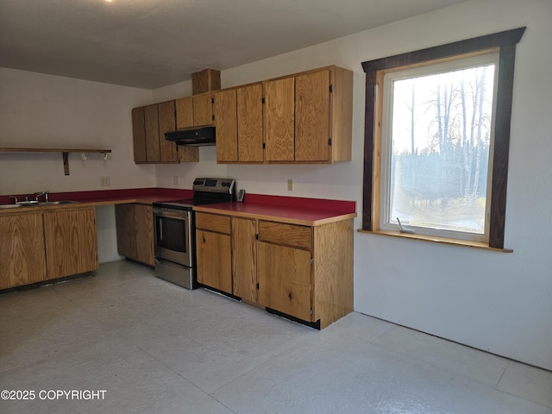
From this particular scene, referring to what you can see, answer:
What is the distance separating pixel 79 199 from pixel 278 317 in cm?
310

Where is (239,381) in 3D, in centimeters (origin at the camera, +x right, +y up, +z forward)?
(-22, -106, 218)

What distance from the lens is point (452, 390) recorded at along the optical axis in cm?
208

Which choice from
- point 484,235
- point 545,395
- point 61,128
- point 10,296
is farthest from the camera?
point 61,128

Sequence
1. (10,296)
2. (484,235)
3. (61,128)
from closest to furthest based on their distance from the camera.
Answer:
(484,235), (10,296), (61,128)

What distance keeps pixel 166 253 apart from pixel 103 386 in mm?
1965

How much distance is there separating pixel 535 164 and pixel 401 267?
115cm

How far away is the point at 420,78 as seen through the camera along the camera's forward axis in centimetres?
272

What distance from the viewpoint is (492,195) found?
7.80 ft

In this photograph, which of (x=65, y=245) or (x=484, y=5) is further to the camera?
(x=65, y=245)

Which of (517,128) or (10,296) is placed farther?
(10,296)

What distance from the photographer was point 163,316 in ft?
10.3

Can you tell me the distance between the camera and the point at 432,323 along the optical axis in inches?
107

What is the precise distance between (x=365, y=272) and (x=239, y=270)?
3.69 ft

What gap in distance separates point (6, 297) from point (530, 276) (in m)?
4.55

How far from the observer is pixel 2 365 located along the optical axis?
239 centimetres

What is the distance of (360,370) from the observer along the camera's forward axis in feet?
7.51

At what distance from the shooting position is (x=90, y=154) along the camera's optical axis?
183 inches

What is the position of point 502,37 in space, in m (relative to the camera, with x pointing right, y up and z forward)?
(1.42, 1.06, 2.25)

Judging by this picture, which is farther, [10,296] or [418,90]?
[10,296]

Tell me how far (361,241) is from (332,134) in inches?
37.4

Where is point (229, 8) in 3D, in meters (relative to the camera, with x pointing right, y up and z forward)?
(-0.31, 1.35, 2.45)

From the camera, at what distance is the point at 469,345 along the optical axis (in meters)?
2.54
